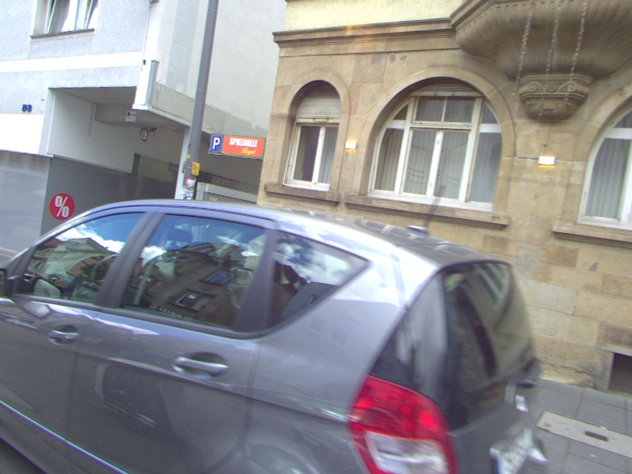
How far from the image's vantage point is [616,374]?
5257mm

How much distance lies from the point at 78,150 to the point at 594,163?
1198cm

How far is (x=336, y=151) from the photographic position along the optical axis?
26.8ft

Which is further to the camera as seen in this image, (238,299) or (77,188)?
(77,188)

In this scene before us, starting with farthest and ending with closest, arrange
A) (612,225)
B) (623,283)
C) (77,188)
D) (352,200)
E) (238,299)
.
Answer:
(77,188) → (352,200) → (612,225) → (623,283) → (238,299)

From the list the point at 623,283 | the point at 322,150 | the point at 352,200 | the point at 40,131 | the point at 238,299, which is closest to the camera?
the point at 238,299

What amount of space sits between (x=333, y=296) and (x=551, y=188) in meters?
3.87

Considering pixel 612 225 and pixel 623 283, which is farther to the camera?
pixel 612 225

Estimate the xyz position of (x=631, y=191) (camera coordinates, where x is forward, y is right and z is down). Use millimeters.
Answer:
(5378, 3781, -522)

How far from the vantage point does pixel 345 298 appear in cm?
314

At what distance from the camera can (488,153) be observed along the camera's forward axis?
6839 millimetres

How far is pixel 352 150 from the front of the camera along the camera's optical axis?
7.20 m

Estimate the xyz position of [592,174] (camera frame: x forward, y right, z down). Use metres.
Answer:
(5.65, 3.46, -0.75)

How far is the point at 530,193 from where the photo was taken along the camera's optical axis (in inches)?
226

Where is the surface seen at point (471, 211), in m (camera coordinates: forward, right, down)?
(6.43, 2.18, -0.35)

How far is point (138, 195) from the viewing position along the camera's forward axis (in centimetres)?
1454

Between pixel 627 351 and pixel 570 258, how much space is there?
1.16 m

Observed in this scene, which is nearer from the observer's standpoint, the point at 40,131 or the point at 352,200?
the point at 352,200

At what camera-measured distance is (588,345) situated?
5.25 m

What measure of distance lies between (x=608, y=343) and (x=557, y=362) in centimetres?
59

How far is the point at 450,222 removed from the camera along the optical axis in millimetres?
6262

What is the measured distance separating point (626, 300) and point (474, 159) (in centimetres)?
257

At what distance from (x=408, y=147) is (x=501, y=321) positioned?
524cm
